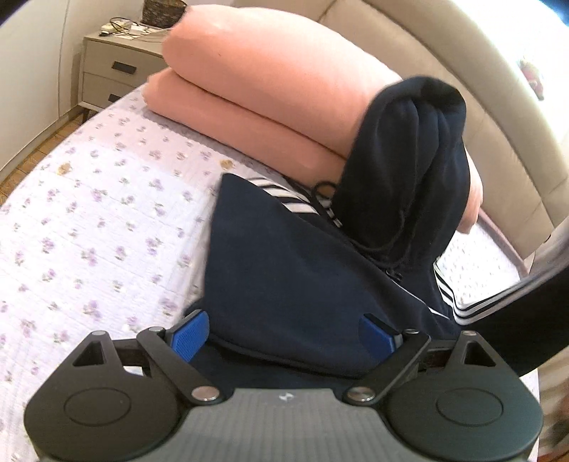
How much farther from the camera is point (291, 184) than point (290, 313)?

12.5 centimetres

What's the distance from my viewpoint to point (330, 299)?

32.6 centimetres

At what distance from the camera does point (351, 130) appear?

33.8 centimetres

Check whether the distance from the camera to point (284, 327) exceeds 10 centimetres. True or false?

true

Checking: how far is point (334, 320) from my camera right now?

31.4 centimetres

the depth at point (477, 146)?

80.3 centimetres

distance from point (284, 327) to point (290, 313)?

1.9 centimetres

